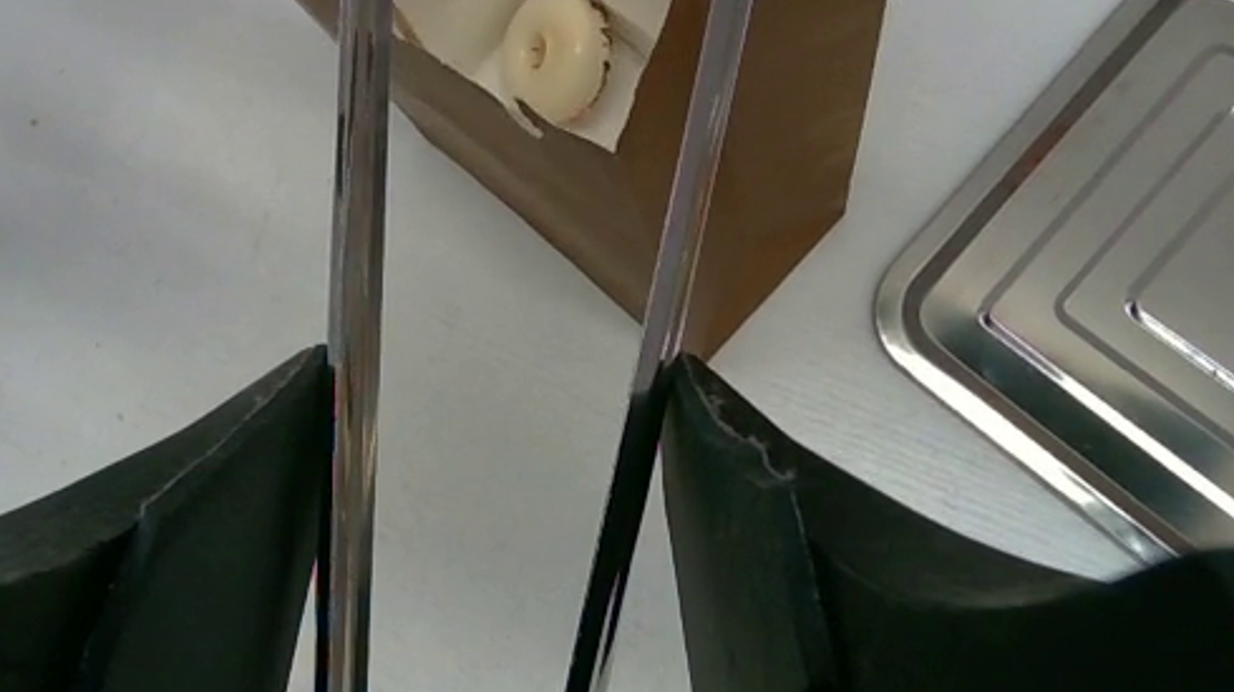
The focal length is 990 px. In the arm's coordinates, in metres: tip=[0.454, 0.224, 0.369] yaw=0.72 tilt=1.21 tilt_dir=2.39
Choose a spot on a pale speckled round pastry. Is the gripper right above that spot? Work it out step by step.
Pale speckled round pastry: at (557, 46)
Spot straight below the gripper: (716, 517)
Error right in the picture ~ -0.009 m
Error up in the picture ~ 0.101 m
Picture right, in the arm's axes = (cos(yaw), sin(yaw)) = (cos(0.72), sin(0.72)) = (0.752, 0.659)
Picture up, in the arm's axes = (-sin(yaw), cos(yaw)) = (-0.659, 0.752)
Move = error right * picture right + error up * picture up = -0.009 * (0.752, 0.659) + 0.101 * (-0.659, 0.752) = (-0.073, 0.070) m
Target = tip + move = (0.454, 0.224) + (-0.073, 0.070) = (0.381, 0.294) m
Length of the move = sqrt((-0.073)**2 + 0.070**2) = 0.101 m
Lined up (within 0.02 m)? 0.101 >= 0.02, so no
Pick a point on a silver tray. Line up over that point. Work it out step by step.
Silver tray: at (1089, 300)
Spot straight below the gripper: (716, 517)
Error right in the picture ~ 0.175 m
Error up in the picture ~ 0.094 m
Picture right, in the arm's axes = (cos(yaw), sin(yaw)) = (cos(0.72), sin(0.72)) = (0.752, 0.659)
Picture up, in the arm's axes = (-sin(yaw), cos(yaw)) = (-0.659, 0.752)
Move = error right * picture right + error up * picture up = 0.175 * (0.752, 0.659) + 0.094 * (-0.659, 0.752) = (0.070, 0.186) m
Target = tip + move = (0.454, 0.224) + (0.070, 0.186) = (0.524, 0.410) m
Length of the move = sqrt(0.070**2 + 0.186**2) = 0.199 m
Lined up before moving (within 0.02 m)? 0.199 >= 0.02, so no
